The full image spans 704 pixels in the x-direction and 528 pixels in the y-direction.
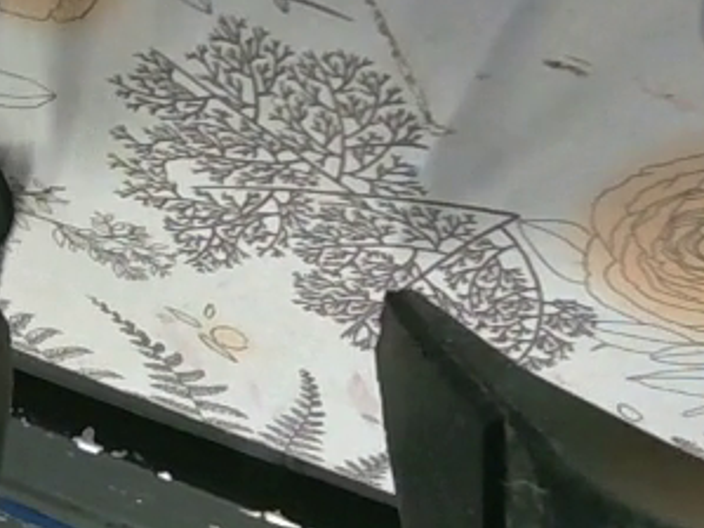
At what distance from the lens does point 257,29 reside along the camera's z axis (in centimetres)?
13.3

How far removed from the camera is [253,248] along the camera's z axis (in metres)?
0.172

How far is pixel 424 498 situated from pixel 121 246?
0.078 m

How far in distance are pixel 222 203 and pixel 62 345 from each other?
0.070 metres

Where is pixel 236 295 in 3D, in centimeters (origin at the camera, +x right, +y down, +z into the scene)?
(-2.1, 0.6, 18.4)

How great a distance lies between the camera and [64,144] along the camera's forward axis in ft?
0.526

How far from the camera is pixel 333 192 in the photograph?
15.6 cm

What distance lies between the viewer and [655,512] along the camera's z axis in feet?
0.247

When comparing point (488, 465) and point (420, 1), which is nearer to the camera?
point (488, 465)

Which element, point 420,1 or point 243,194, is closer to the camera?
point 420,1

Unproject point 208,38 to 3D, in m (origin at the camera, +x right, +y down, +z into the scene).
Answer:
(-0.020, -0.031, 0.136)

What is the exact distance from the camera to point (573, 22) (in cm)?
12.3

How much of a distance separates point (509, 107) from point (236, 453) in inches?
5.32

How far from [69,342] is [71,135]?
6.7 cm

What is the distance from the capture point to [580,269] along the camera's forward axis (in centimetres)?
15.8

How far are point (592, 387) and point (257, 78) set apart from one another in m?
0.082

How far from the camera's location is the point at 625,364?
0.175m

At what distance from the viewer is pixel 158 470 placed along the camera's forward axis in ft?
0.830

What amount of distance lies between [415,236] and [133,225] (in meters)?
0.049

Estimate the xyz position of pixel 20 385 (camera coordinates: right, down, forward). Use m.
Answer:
(-0.081, 0.030, 0.241)

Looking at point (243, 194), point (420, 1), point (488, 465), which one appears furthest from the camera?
point (243, 194)

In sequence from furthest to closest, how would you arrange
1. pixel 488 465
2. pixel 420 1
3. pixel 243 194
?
pixel 243 194 > pixel 420 1 > pixel 488 465
